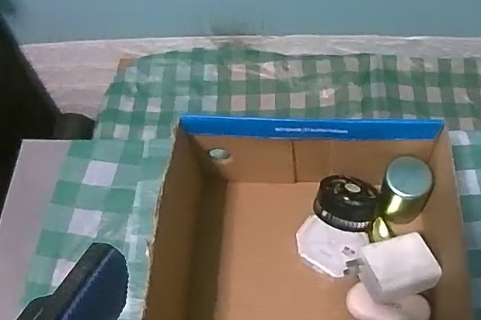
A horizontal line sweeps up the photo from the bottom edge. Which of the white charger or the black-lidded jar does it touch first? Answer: The white charger
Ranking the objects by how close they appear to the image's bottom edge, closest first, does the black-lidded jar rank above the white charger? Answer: No
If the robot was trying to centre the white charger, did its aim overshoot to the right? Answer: No
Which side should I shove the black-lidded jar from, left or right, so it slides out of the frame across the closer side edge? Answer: Left
